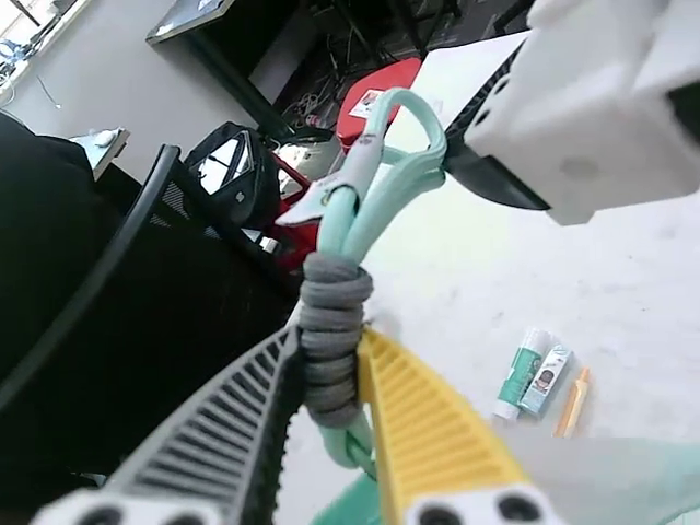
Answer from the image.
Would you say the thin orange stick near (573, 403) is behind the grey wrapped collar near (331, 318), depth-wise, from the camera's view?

yes

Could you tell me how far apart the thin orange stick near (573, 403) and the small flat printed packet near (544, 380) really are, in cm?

Close to 2.7 cm.

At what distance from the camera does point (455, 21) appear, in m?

Maybe 2.372 m.

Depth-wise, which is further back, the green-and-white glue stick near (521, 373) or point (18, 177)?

Point (18, 177) is the more distant one.

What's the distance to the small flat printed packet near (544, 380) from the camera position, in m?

Roughly 0.390 m from the viewpoint.

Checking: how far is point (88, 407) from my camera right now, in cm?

The camera is 65.4 cm from point (88, 407).

